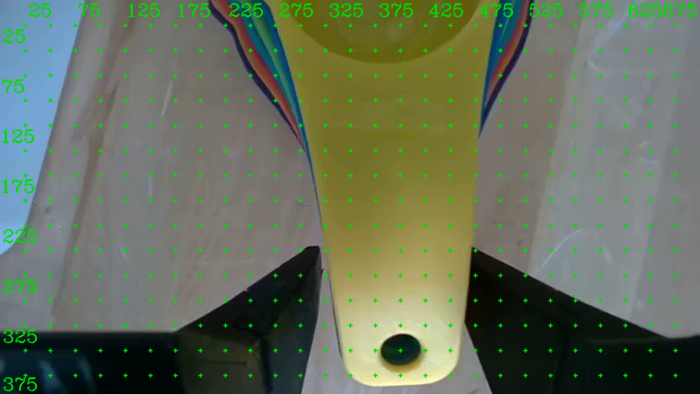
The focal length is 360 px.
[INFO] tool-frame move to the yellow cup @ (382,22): left by 0.6 cm, up by 6.2 cm and back by 3.3 cm
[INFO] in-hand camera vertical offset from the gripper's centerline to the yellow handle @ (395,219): up by 2.8 cm
